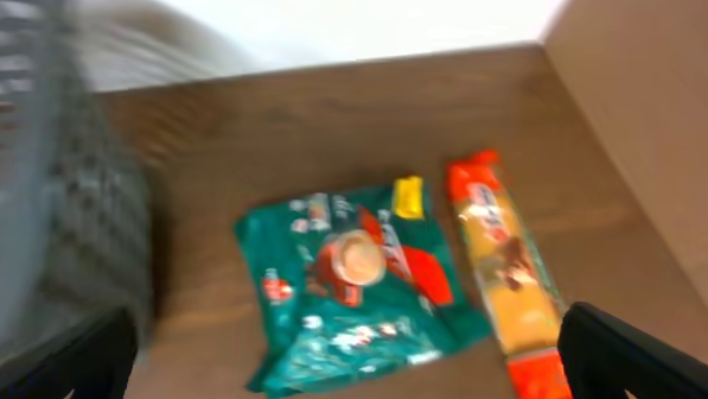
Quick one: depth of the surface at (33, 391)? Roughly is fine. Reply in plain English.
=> The distance from the camera to the surface at (33, 391) is 6 centimetres.
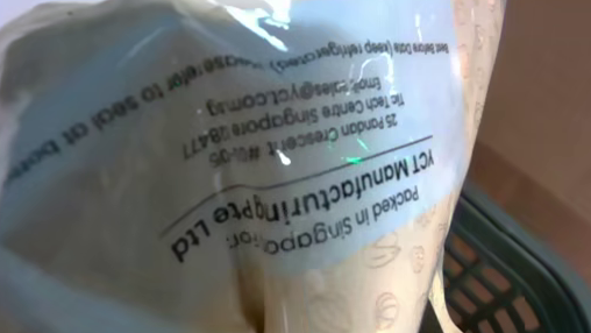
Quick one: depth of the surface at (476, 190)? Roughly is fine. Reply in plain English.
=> The distance from the camera to the surface at (476, 190) is 32 centimetres.
